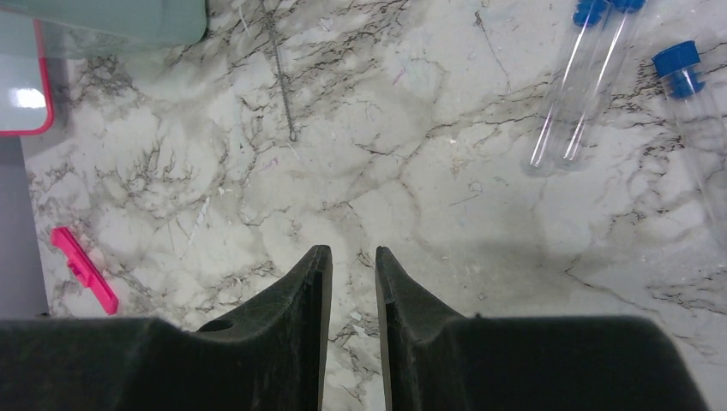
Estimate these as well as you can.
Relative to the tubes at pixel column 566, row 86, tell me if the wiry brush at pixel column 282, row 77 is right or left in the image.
left
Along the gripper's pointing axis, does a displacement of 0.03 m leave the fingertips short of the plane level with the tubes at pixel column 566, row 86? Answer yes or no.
Yes.
